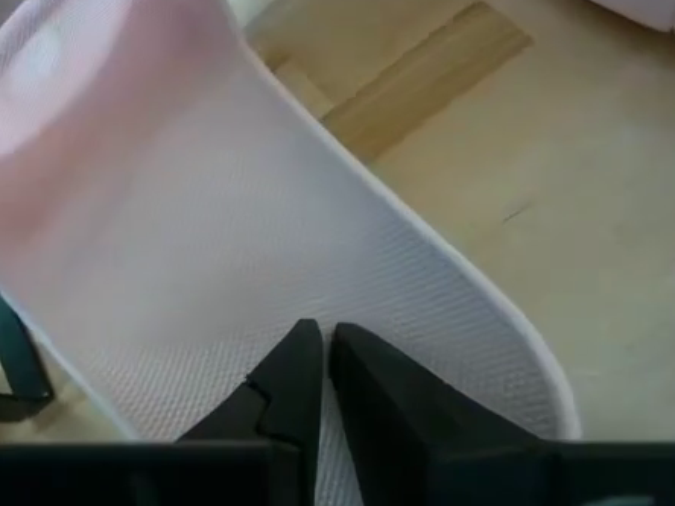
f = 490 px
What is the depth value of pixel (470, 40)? ~135 mm.
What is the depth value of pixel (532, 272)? ~115 mm.
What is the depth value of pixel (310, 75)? ~141 mm.
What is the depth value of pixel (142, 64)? ~140 mm.
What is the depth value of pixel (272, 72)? ~144 mm.
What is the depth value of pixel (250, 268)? ~129 mm.
